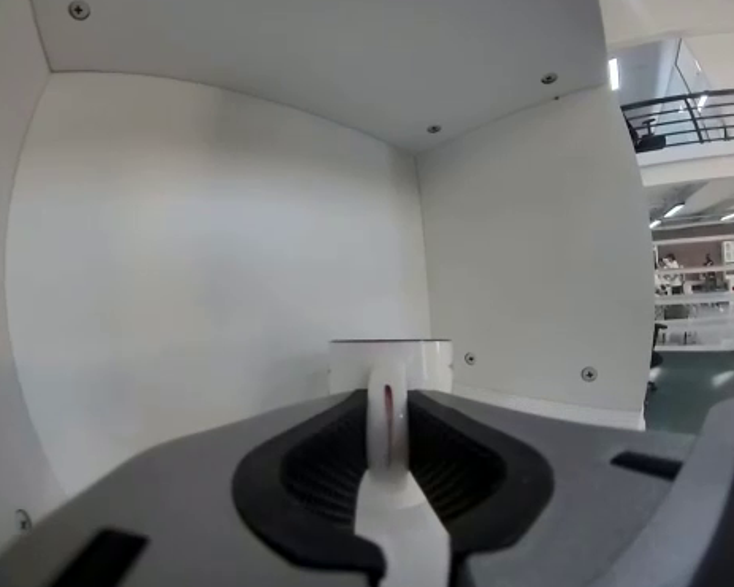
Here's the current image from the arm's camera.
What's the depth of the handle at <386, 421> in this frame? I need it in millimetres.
I'd say 97 millimetres.
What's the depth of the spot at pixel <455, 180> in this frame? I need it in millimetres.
I'd say 255 millimetres.
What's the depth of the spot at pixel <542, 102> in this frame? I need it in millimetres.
I'd say 158 millimetres.
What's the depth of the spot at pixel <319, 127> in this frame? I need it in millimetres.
I'd say 200 millimetres.
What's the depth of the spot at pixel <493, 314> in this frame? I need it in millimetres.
I'd say 241 millimetres.
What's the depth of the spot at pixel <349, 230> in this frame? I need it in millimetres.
I'd say 229 millimetres.
